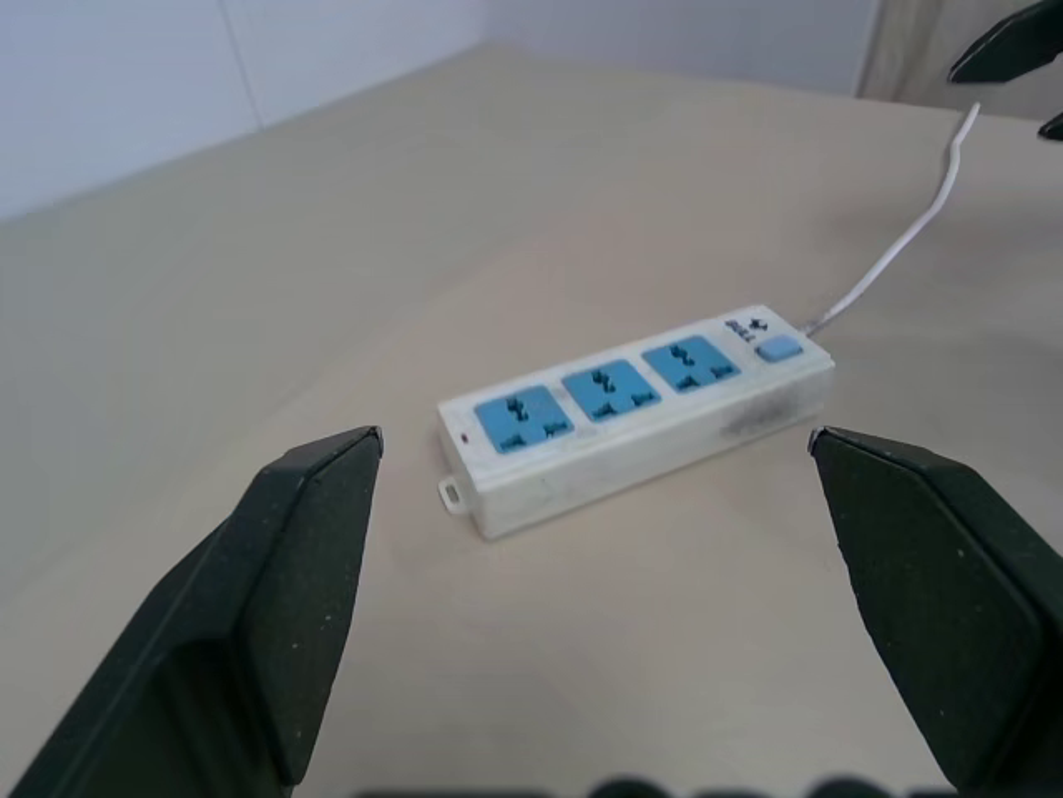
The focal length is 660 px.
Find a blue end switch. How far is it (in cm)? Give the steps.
Location: (522, 419)
Opposite edges: (485, 432), (559, 407)
Size in the image = sqrt((559 - 485)^2 + (432 - 407)^2) = 78 px
True size: about 3.2 cm
Depth = focal length * true size / size in the image = 660 * 3.2 / 78 = 27.1 cm
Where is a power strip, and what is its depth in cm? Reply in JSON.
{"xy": [555, 439], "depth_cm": 26.0}
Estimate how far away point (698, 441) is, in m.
0.28
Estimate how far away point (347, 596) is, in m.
0.09
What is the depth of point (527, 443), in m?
0.26
